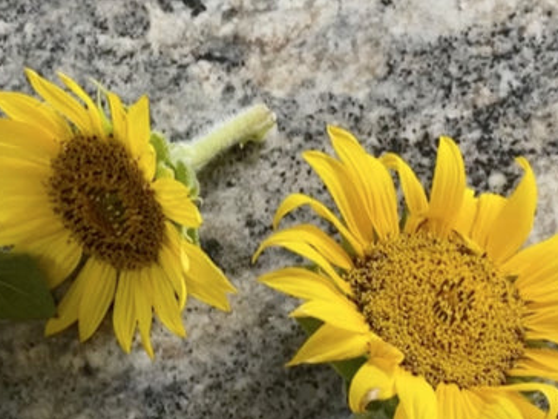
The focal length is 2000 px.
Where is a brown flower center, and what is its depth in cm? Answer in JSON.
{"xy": [442, 309], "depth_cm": 45.9}
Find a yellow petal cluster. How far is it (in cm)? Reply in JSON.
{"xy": [448, 306], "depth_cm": 46.0}
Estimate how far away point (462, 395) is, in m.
0.457
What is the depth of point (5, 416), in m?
0.507
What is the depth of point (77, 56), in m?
0.510
